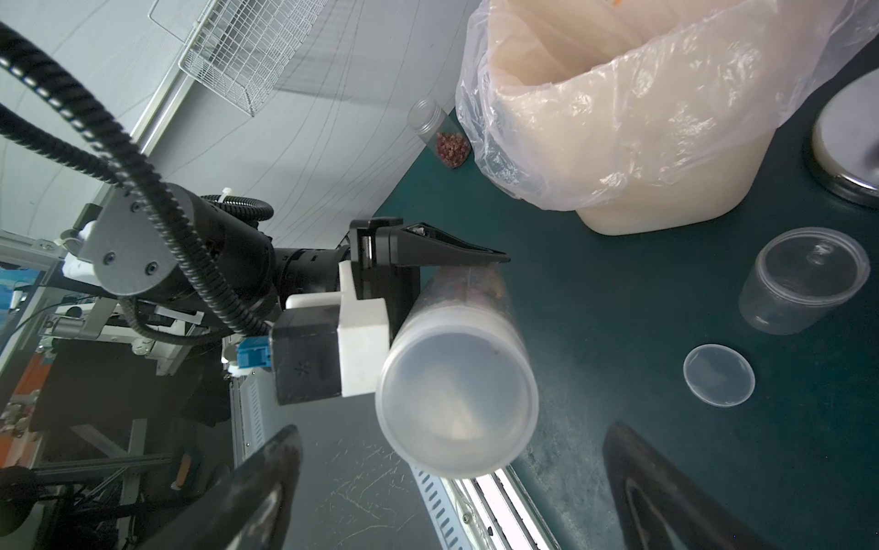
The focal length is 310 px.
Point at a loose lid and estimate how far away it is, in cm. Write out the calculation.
Location: (718, 376)
Opposite edges: (702, 400), (735, 350)
Span in the image = √((735 − 702)² + (400 − 350)²) = 60 px
Physical span ≈ 5.8 cm
Distance from the camera = focal length × physical span / span in the image = 310 × 5.8 / 60 = 30.0 cm
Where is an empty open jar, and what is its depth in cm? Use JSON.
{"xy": [804, 282], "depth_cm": 23.6}
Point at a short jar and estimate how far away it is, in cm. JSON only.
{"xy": [440, 134], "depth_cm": 57.9}
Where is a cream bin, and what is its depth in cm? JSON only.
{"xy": [666, 143], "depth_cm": 20.1}
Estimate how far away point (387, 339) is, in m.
0.125
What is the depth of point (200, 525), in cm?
6.3
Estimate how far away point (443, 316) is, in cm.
10.2
